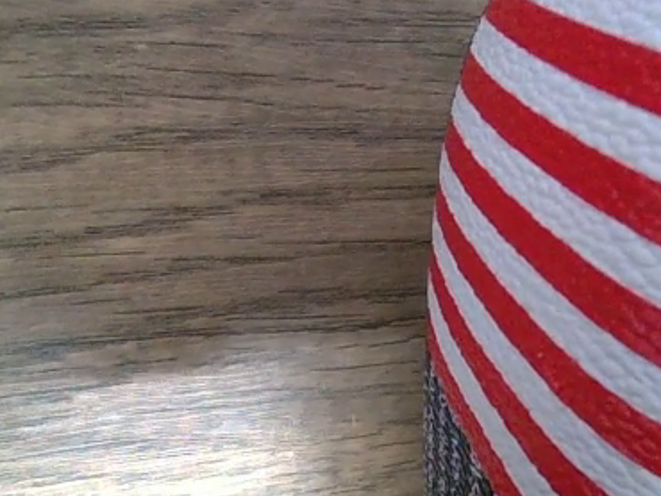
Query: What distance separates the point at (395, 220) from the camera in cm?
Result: 12.2
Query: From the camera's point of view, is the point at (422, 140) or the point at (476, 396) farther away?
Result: point at (422, 140)
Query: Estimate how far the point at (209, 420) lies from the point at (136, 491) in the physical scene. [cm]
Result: 1.8
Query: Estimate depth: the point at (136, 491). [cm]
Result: 12.1
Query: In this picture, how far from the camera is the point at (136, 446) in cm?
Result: 11.9
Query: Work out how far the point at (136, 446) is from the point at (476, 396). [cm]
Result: 6.9
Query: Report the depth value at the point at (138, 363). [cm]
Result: 11.6
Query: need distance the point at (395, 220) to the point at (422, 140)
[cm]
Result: 1.4
